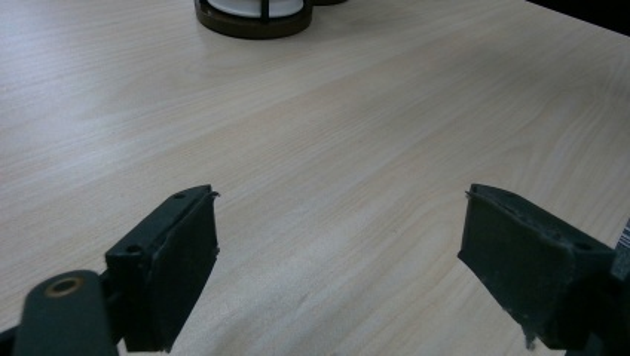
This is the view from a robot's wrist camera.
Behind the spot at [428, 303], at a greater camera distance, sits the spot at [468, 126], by 8.8 cm.
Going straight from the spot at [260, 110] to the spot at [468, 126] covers 14.1 cm.
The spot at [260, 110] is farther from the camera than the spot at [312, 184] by 3.8 cm.
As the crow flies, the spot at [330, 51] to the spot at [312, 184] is 15.2 cm.
